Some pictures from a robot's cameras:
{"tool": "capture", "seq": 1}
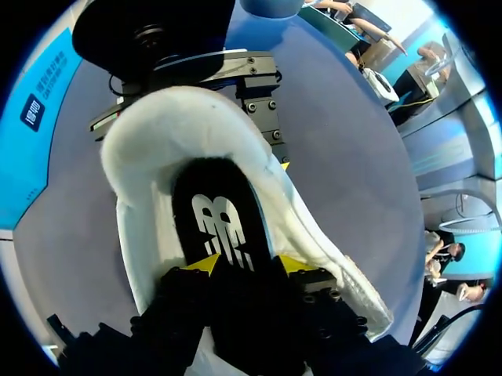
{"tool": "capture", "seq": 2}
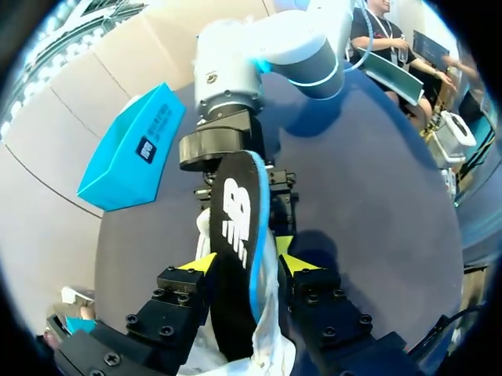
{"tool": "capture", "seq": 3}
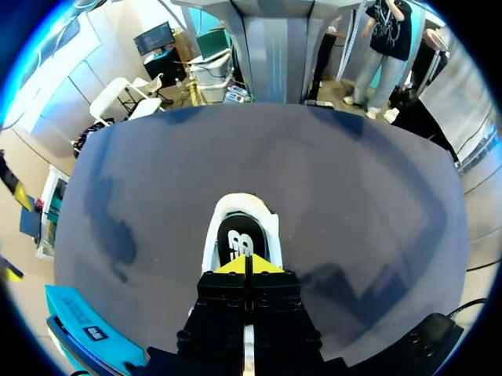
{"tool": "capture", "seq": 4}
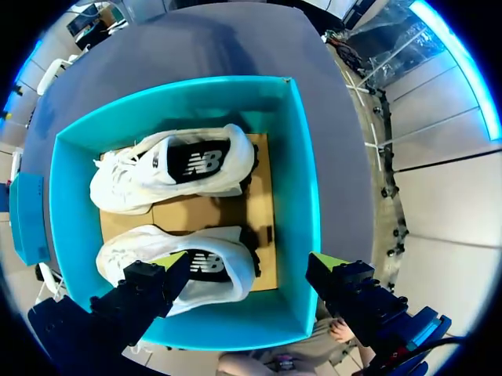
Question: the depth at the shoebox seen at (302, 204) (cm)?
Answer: 15.9

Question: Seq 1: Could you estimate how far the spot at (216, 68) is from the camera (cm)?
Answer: 7.1

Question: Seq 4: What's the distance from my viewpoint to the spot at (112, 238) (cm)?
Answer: 24.1

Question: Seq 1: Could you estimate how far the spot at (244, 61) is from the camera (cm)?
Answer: 7.3

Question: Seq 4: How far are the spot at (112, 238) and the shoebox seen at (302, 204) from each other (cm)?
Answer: 34.9

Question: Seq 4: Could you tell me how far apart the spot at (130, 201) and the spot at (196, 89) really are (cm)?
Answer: 16.0

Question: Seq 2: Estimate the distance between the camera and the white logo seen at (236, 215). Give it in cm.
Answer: 9.7

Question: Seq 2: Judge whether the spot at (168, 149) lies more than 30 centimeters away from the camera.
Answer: Yes.

